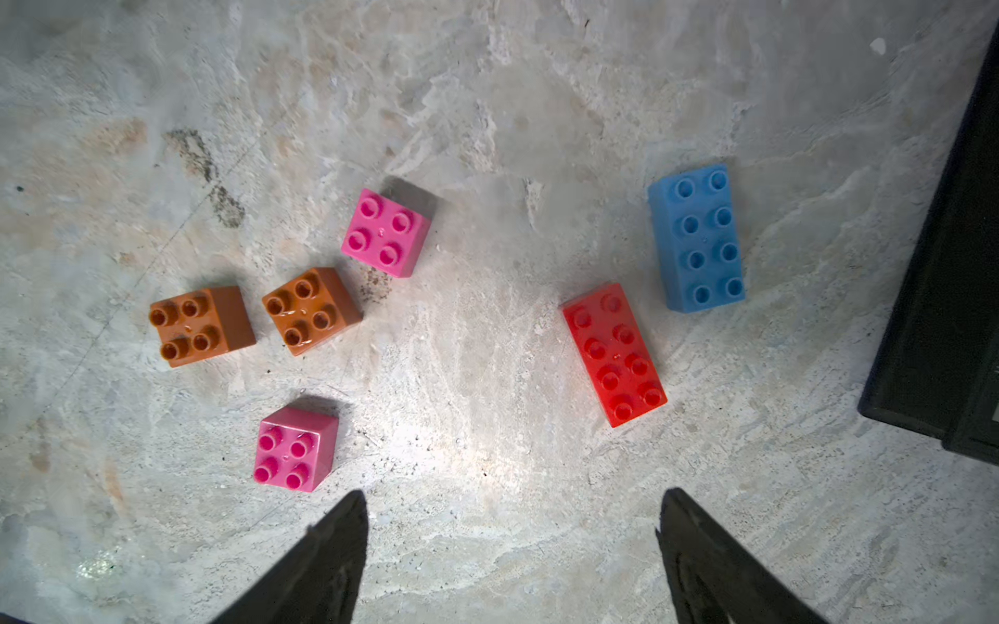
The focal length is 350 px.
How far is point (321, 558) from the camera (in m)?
0.076
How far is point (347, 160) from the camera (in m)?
0.183
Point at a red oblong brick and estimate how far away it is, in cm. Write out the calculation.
Pixel: (613, 353)
Edge pixels: (589, 293), (640, 415)
Span in the image = √((640 - 589)² + (415 - 293)²) = 132 px
Real span ≈ 6.4 cm
Distance = focal length × real span / span in the image = 350 × 6.4 / 132 = 17.0 cm
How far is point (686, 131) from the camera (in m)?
0.185
